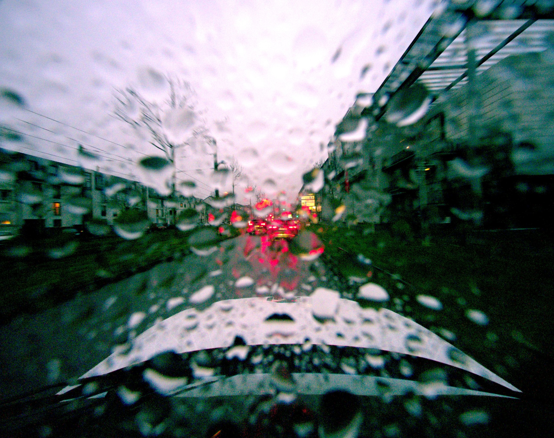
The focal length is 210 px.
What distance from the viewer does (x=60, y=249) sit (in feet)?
40.1

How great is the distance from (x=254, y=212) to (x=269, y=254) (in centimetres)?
930

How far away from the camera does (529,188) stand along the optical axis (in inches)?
1019

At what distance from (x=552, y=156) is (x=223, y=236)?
26903 mm

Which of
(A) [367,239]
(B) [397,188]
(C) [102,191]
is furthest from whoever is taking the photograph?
(C) [102,191]

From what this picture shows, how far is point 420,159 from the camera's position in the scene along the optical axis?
8687 mm

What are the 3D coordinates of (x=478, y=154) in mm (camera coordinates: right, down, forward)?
(14826, -4674, 15597)

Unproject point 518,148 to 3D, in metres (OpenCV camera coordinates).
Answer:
(19.06, -5.45, 16.65)

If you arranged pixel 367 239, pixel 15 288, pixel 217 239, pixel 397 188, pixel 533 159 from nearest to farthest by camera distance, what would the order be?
pixel 15 288 < pixel 367 239 < pixel 217 239 < pixel 533 159 < pixel 397 188

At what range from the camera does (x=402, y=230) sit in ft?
58.9

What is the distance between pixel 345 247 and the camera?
30.0ft

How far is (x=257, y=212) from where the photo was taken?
67.5 ft

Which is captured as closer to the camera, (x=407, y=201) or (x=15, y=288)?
(x=15, y=288)

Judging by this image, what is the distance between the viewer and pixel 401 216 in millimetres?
22371

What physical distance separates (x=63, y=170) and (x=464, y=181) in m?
60.0

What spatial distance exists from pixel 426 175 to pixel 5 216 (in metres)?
52.8

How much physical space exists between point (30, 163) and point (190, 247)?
136 feet

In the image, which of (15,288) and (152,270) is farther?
(152,270)

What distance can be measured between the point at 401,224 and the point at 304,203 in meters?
13.3

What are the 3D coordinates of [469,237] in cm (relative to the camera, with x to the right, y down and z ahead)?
(1007, 106, 1109)

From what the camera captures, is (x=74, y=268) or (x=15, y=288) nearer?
(x=15, y=288)

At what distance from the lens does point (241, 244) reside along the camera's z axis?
12190 millimetres

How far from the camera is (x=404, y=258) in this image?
653cm
